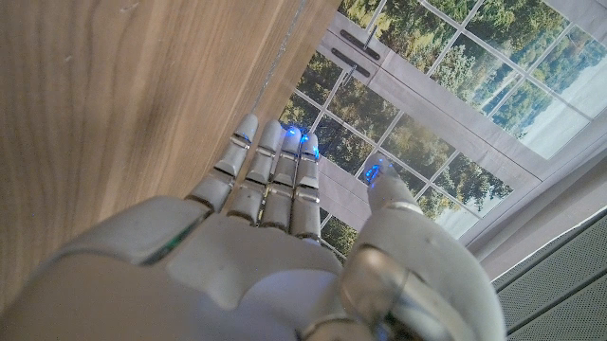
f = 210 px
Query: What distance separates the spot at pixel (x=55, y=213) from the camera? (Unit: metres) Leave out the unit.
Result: 0.162
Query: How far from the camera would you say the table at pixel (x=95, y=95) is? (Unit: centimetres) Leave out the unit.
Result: 13.9
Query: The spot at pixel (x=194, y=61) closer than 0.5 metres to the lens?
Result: yep
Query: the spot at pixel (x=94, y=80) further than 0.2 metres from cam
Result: nope
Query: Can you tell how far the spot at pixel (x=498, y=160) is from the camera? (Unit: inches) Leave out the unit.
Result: 23.5
